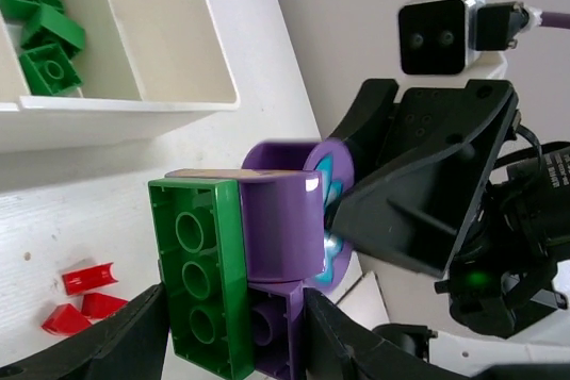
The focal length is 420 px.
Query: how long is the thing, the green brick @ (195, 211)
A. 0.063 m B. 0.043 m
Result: A. 0.063 m
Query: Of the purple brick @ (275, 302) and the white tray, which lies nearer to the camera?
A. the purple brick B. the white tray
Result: A. the purple brick
